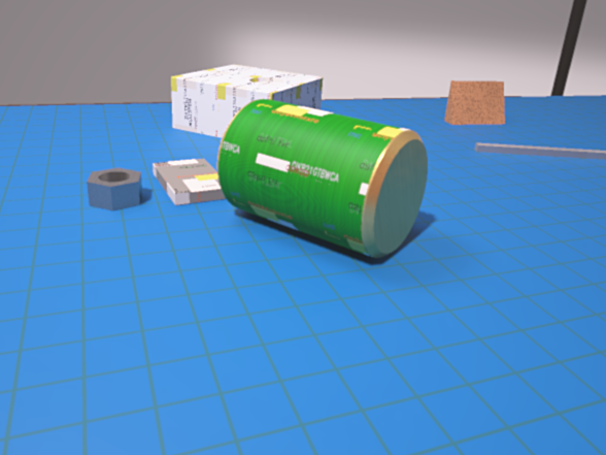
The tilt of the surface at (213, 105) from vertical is 0 deg.
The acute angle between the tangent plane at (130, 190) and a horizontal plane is 90 deg.
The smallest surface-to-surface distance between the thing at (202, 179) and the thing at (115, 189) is 1.6 centimetres.
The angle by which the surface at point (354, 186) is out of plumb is 21 deg.
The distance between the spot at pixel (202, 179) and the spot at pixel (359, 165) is 14.9 centimetres.
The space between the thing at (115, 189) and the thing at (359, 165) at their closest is 5.8 centimetres.
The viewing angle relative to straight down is 65 deg.
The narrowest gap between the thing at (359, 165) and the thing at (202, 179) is 1.7 centimetres.
